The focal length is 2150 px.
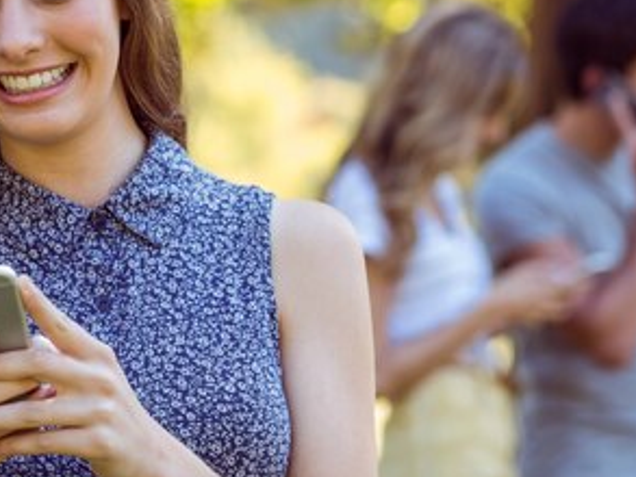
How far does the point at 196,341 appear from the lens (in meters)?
2.54

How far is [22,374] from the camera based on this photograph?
85.6 inches

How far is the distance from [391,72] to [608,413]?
3.21 feet

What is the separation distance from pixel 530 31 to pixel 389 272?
3252mm

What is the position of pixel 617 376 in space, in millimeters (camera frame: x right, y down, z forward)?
(729, 335, 5243)

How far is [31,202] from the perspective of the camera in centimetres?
262

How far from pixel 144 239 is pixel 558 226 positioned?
2.77 metres

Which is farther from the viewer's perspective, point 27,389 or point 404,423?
point 404,423

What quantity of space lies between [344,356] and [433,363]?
2359 millimetres

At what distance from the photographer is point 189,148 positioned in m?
2.94

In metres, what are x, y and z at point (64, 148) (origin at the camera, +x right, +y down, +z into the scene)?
(-0.31, -0.11, 2.62)

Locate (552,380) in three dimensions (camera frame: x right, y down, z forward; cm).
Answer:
(58, 35, 530)

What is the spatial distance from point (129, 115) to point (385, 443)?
8.21ft

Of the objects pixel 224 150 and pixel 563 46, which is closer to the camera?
pixel 563 46

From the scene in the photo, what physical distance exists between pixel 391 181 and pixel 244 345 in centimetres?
247

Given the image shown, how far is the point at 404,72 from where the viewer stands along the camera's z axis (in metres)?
5.16

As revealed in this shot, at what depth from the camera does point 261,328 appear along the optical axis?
2.57m

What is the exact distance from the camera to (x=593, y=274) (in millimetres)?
5174

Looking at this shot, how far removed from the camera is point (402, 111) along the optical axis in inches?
201

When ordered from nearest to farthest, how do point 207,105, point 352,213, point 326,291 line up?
point 326,291 < point 352,213 < point 207,105

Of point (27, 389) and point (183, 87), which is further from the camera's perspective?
point (183, 87)

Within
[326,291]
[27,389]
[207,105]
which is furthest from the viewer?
[207,105]

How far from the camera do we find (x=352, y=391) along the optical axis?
257 cm
